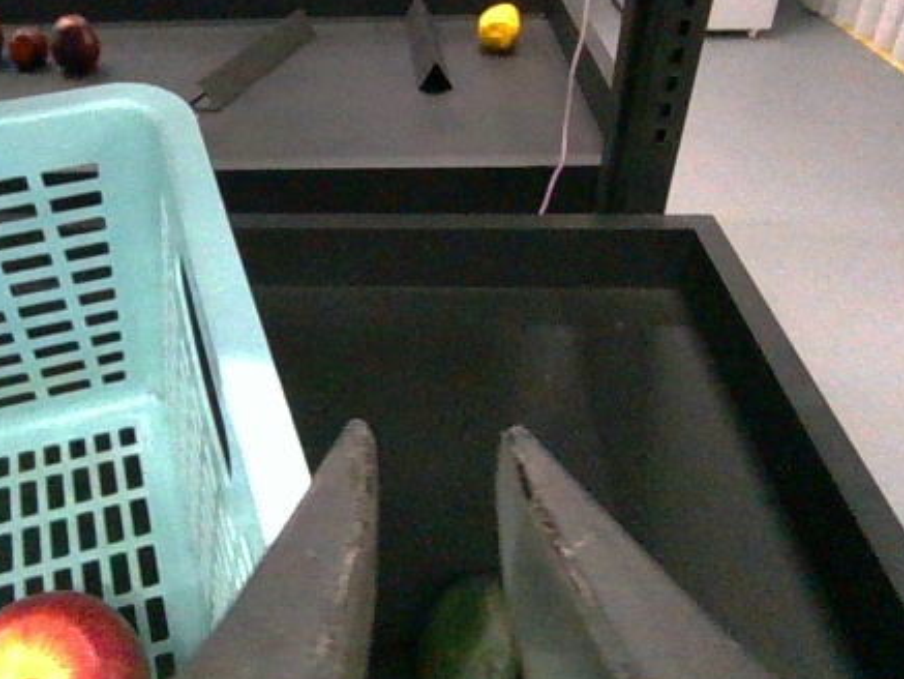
<question>What's the left-right separation from the fingertips to the dark green oval fruit, in inches? Round it. Tell me briefly.</question>
<answer>2 inches to the right, more or less.</answer>
<question>what depth is the dark green oval fruit at
Give it in inches. Round it. Tell me briefly.</question>
<answer>Looks like 18 inches.</answer>
